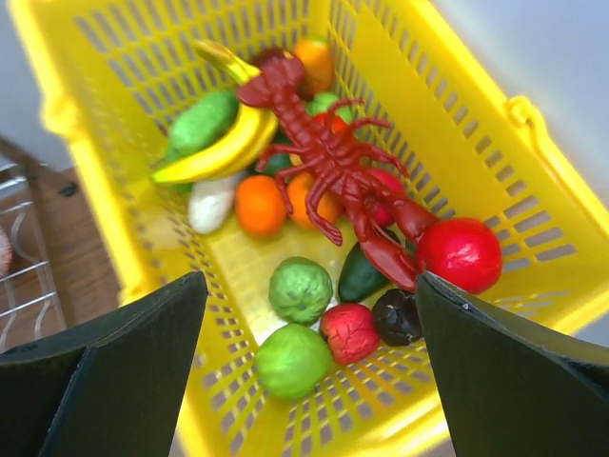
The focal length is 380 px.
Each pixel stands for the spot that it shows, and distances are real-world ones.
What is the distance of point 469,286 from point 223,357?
22.5cm

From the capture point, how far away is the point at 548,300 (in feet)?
0.924

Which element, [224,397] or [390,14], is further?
[390,14]

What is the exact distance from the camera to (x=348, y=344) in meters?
0.396

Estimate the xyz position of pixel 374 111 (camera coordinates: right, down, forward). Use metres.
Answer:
(0.076, -0.150, 0.457)

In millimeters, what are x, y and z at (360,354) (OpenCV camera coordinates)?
(51, 128, 397)

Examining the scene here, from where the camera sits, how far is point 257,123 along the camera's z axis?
39.9 cm

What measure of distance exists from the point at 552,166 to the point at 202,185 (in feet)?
1.188

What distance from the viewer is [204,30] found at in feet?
1.331

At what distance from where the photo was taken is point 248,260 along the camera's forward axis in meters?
0.481

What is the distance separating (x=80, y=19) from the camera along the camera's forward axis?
13.21 inches

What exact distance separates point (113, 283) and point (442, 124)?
432mm

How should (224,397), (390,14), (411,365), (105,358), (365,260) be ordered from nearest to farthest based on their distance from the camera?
(105,358)
(224,397)
(411,365)
(390,14)
(365,260)

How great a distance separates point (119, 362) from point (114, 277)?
1.473 feet

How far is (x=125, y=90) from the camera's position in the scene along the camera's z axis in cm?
41.7

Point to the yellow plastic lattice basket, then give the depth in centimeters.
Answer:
[457, 114], 33.5 centimeters

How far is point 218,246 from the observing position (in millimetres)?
483

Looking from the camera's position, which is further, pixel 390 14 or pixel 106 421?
pixel 390 14
